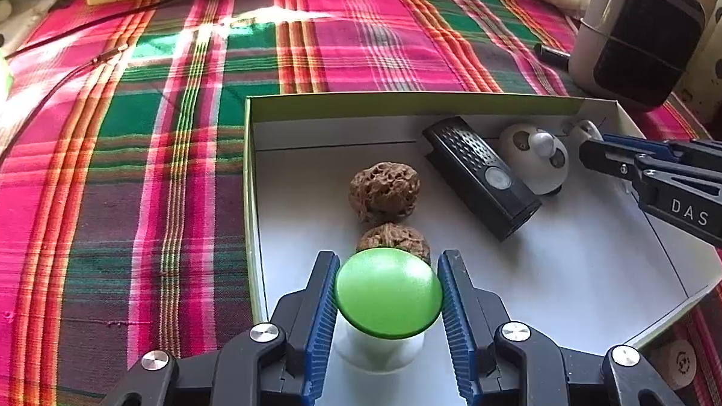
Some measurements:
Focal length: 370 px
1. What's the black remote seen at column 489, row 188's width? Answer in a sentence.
The physical width of the black remote seen at column 489, row 188 comes out to 2.8 cm.
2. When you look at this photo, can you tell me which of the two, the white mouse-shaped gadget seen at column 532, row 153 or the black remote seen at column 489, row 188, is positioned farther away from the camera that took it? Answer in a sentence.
Out of the white mouse-shaped gadget seen at column 532, row 153 and the black remote seen at column 489, row 188, the one further from the camera is the white mouse-shaped gadget.
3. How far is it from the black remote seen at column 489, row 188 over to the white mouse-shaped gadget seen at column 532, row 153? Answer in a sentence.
The vector from the black remote seen at column 489, row 188 to the white mouse-shaped gadget seen at column 532, row 153 has a length of 4.8 cm.
